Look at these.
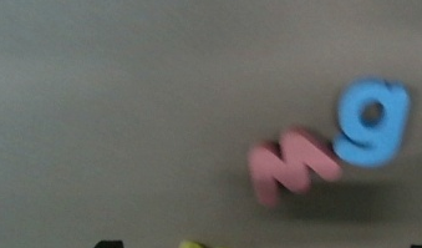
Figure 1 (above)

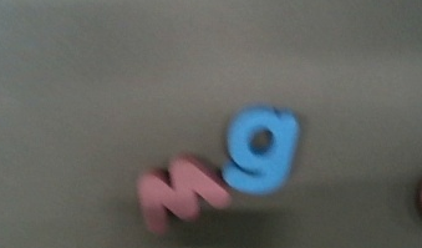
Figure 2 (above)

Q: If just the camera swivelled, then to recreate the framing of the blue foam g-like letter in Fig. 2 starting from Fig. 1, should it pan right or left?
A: right
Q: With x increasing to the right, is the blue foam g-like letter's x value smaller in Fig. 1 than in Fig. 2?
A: no
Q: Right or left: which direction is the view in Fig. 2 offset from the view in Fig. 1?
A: right
